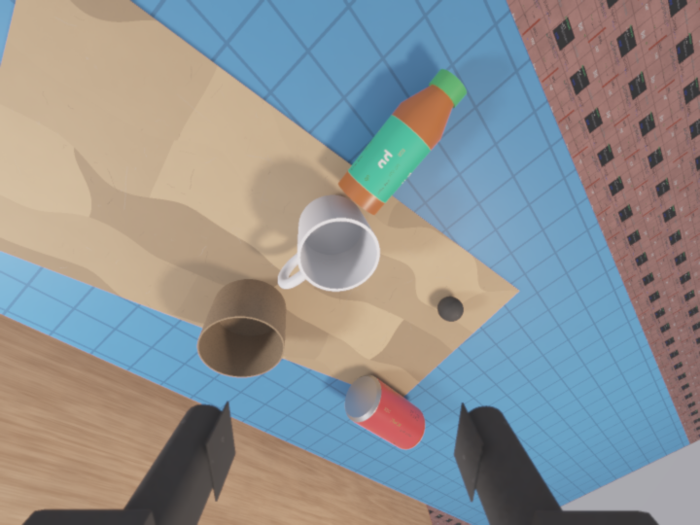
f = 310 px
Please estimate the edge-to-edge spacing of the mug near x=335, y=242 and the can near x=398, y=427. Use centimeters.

19.7

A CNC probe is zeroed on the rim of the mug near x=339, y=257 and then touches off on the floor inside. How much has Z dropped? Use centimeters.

6.6

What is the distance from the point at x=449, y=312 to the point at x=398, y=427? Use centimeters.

18.6

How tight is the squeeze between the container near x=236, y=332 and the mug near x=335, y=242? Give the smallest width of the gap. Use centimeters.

3.0

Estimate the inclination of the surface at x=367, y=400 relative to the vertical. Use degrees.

0

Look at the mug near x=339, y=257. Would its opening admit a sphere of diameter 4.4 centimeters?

Yes.

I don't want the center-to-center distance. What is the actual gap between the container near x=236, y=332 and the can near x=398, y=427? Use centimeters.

15.4

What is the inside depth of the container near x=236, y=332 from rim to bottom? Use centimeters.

6.3

